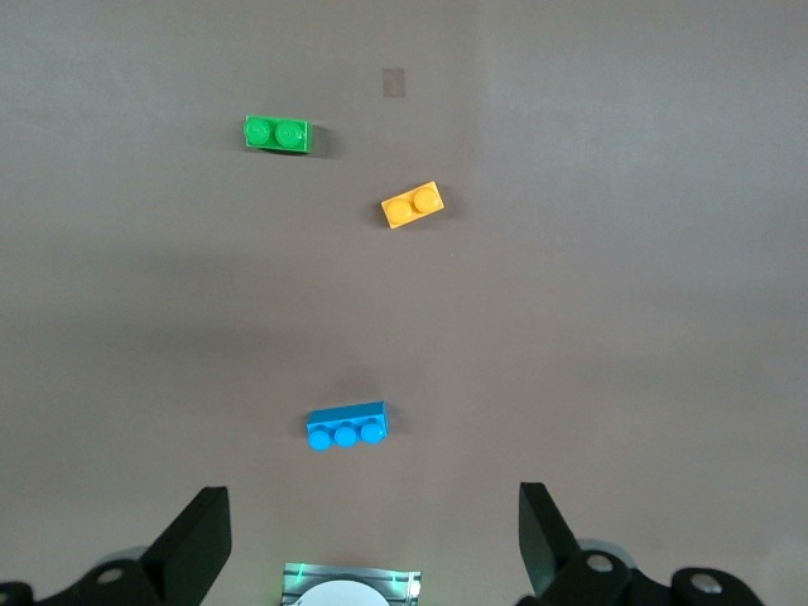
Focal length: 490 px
Calculate the end-effector-frame translation, excluding approach, that aligns the gripper with the yellow block at <413, 205>. Answer in inches. -> Right 0.6 inches and up 5.6 inches.
Along the gripper's axis, how far is the yellow block at <413, 205> ahead of the jaws (inches)? -> 14.9 inches.
